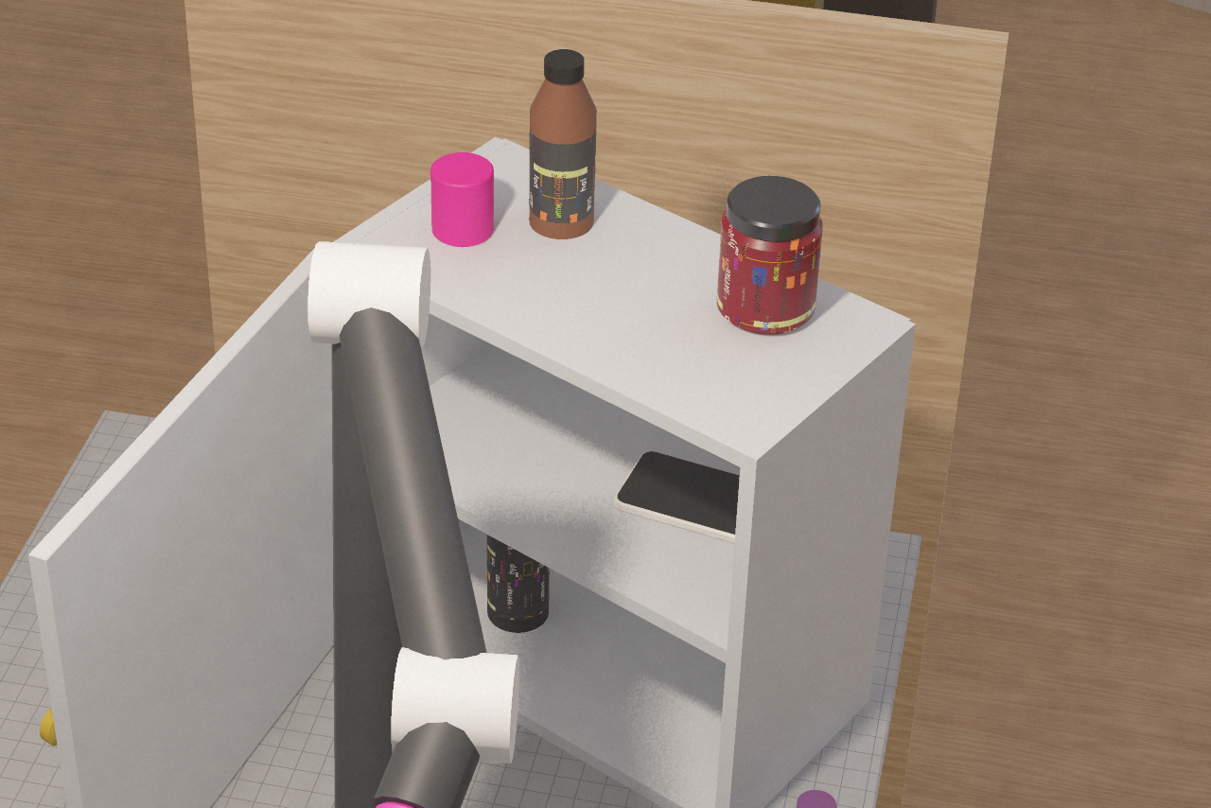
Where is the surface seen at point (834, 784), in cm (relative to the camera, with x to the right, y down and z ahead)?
(18.5, 30.7, 206.8)

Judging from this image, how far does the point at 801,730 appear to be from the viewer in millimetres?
2047

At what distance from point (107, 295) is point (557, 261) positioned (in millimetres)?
2139

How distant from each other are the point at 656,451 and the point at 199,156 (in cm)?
77.0

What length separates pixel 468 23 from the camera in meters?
2.460

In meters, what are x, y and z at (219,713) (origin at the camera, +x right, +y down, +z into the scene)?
(-0.300, 0.241, 1.997)

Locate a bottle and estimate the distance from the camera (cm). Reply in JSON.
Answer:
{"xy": [562, 149], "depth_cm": 192.8}

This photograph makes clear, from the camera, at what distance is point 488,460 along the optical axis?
206.3cm

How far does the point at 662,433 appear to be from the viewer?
2.095m

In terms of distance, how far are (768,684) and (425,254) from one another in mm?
559

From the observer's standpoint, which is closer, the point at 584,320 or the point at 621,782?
the point at 584,320

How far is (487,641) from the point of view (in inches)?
85.43

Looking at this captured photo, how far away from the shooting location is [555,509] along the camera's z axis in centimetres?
201.7

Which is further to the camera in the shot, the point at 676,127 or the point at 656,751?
the point at 676,127

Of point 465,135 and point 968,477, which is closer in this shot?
point 465,135

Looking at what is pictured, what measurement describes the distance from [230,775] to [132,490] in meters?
0.373

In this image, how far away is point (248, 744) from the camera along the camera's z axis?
2.065 m

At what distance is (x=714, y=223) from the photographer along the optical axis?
8.339 ft
